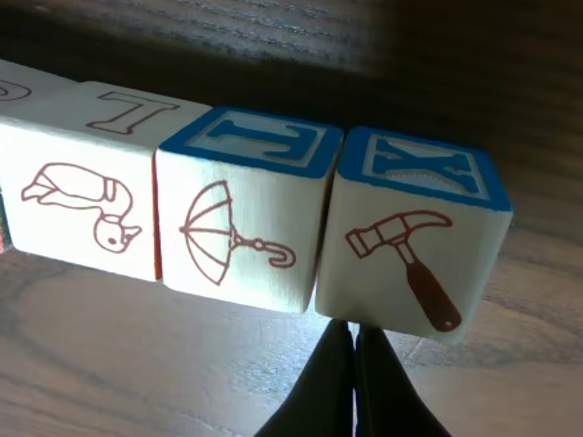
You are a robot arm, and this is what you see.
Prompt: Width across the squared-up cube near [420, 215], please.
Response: 3.0 cm

